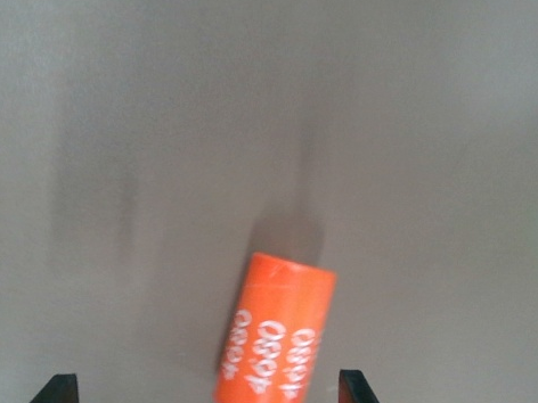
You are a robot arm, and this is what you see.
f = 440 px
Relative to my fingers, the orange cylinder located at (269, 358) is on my right.
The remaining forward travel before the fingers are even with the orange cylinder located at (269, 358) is 2 in.
